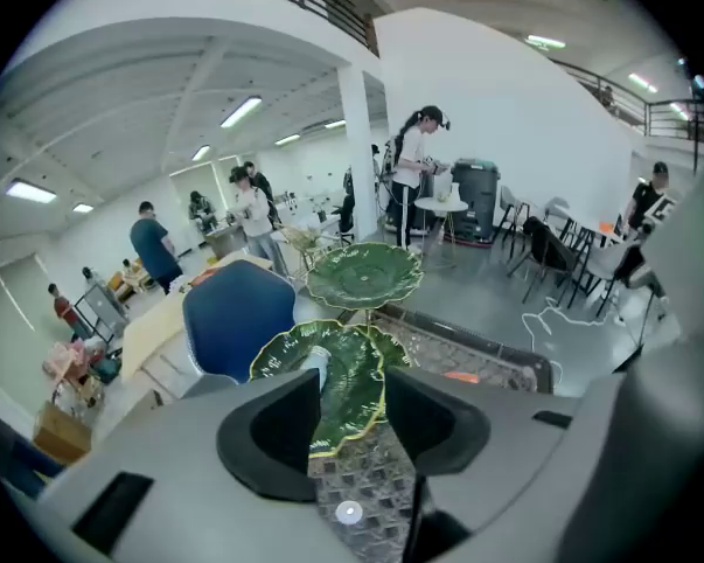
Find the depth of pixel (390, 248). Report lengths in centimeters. 28 cm
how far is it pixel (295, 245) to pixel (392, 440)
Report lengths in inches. 53 in
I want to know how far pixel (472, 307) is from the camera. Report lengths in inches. 51 in
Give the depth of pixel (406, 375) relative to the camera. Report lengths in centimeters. 8 cm
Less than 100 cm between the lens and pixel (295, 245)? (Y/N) N
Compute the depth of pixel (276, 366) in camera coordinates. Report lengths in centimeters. 24 cm
